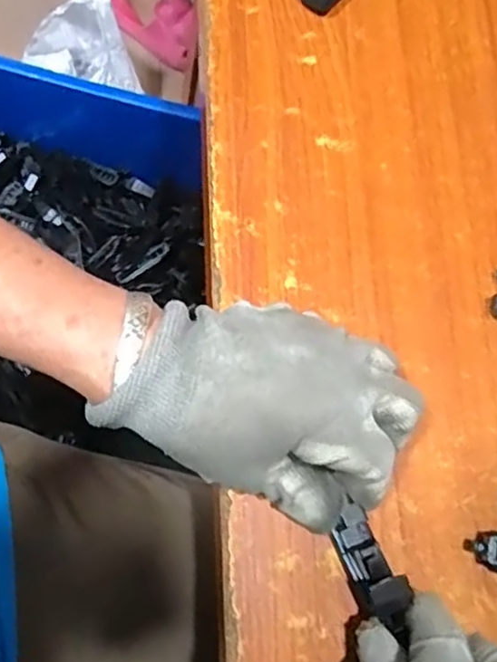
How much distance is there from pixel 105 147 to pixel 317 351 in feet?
2.095

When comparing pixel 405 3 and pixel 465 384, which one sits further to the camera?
pixel 405 3

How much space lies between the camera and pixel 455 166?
39.8 cm

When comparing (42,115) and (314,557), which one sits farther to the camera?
(42,115)

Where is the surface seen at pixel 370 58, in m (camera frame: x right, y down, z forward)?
(0.074, -0.171, 0.411)

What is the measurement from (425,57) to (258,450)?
28.5 centimetres

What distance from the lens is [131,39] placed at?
105.7cm

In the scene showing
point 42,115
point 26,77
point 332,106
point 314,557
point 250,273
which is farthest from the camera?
point 42,115

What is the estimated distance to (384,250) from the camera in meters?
0.375

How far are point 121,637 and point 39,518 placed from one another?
3.57 inches

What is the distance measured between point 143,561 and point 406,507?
0.557 feet

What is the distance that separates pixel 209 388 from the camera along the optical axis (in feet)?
0.877

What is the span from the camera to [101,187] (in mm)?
816

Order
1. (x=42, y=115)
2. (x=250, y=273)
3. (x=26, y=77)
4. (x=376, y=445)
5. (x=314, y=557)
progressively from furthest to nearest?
(x=42, y=115)
(x=26, y=77)
(x=250, y=273)
(x=314, y=557)
(x=376, y=445)

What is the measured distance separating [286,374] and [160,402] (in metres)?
0.053

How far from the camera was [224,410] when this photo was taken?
26.5 cm

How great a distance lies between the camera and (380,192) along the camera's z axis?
1.258 ft

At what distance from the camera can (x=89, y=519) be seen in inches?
15.81

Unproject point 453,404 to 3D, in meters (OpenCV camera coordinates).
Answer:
(0.105, 0.038, 0.359)

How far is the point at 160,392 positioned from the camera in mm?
267

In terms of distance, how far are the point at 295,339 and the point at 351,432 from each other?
0.046 metres

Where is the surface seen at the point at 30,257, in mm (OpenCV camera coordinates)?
(-101, -34, 285)

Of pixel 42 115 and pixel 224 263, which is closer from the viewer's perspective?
pixel 224 263
